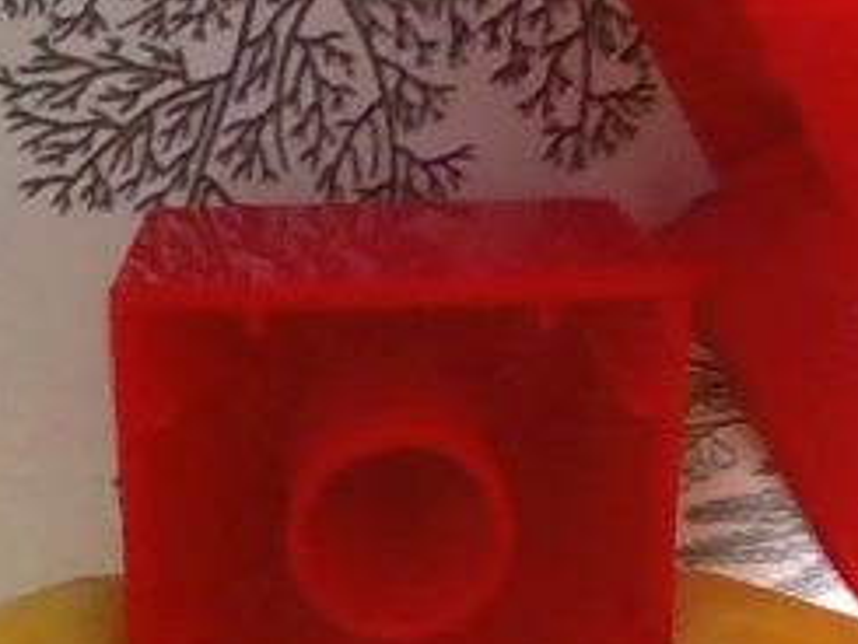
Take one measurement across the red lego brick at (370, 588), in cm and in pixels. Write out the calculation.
Physical size ~ 3.1 cm
Endpoints: (131, 588), (667, 588)
Apparent size = 667 - 131 = 536 px
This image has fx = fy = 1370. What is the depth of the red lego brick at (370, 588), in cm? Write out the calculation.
Depth = focal length * physical size / apparent size = 1370 * 3.1 / 536 = 7.9 cm
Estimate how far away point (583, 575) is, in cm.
8.3
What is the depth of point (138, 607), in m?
0.08
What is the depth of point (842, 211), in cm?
6.7
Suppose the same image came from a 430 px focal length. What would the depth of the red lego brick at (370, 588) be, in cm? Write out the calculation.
Depth = focal length * physical size / apparent size = 430 * 3.1 / 536 = 2.5 cm
